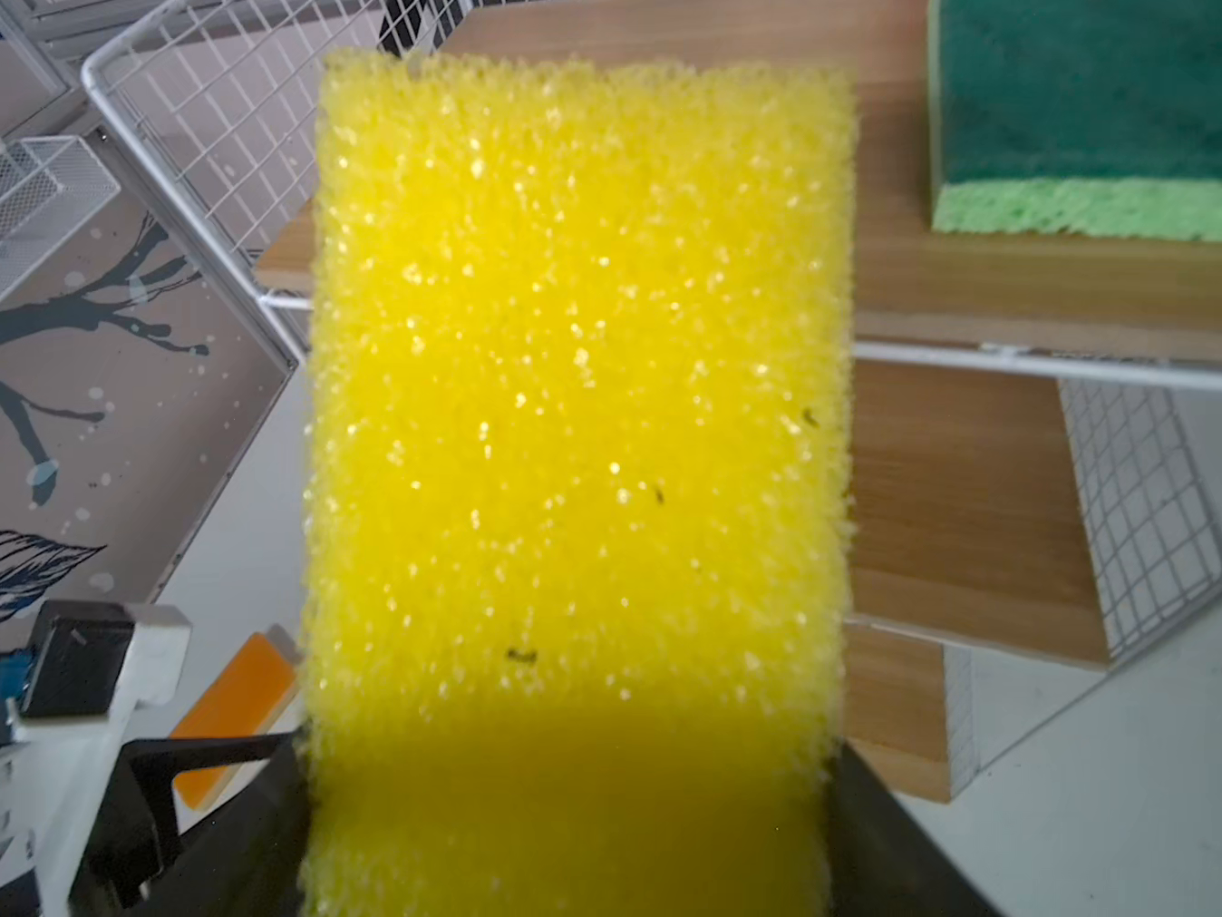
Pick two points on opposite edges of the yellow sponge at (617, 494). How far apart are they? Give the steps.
Actual span ~ 6.6 cm
Edge pixels: (308, 486), (849, 500)
Apparent span = sqrt((849 - 308)**2 + (500 - 486)**2) = 541 px
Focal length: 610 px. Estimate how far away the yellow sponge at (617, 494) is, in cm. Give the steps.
Depth = focal length * actual span / apparent span = 610 * 6.6 / 541 = 7.4 cm
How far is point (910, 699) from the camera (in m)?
0.428
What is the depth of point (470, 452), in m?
0.074
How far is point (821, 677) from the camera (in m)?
0.072
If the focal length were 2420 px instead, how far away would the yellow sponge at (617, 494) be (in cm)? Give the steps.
Depth = focal length * actual span / apparent span = 2420 * 6.6 / 541 = 29.5 cm
